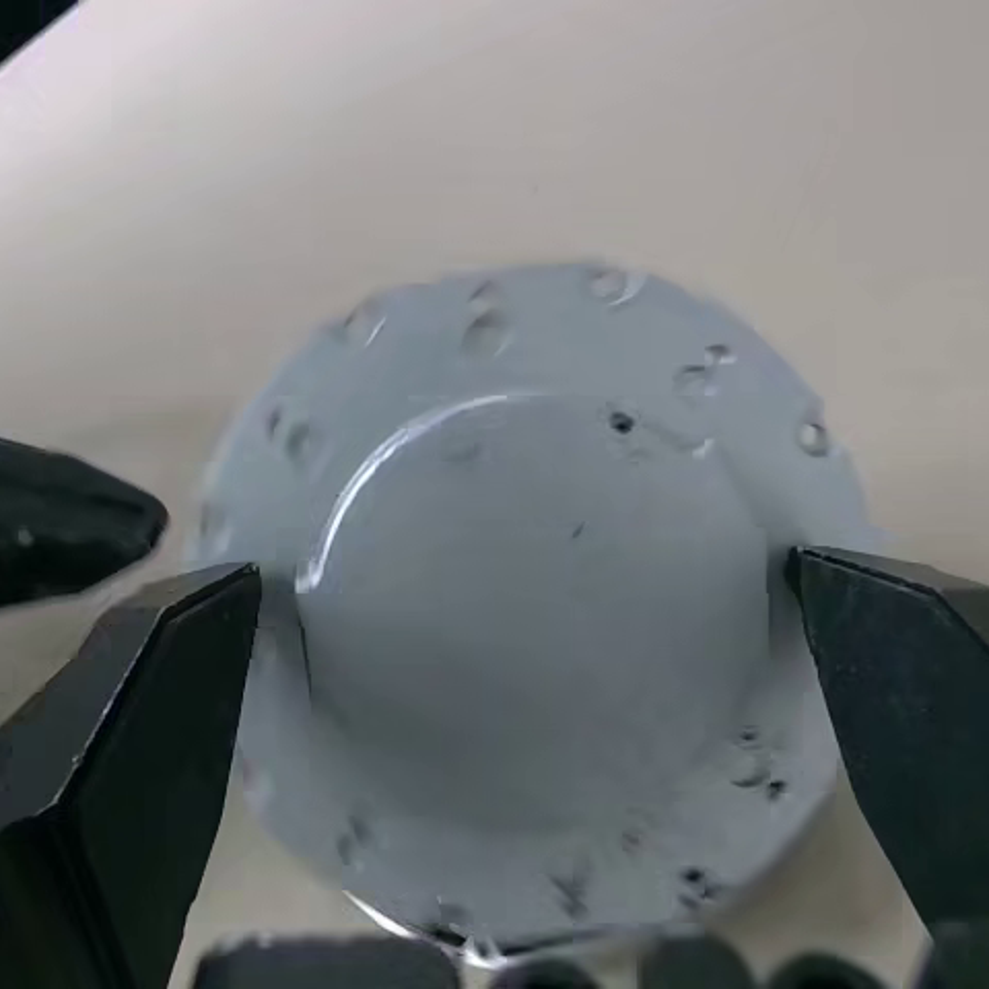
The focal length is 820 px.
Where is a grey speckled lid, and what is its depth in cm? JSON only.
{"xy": [547, 514], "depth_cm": 9.8}
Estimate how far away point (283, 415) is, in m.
0.100
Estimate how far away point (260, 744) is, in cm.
9.9
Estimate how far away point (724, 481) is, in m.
0.099
